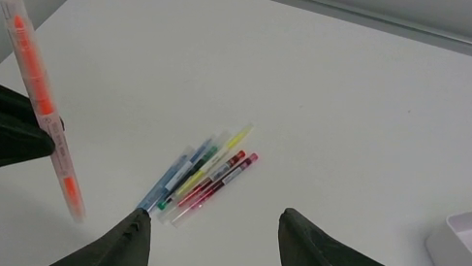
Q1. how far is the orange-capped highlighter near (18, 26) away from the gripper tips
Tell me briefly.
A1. roughly 4.1 inches

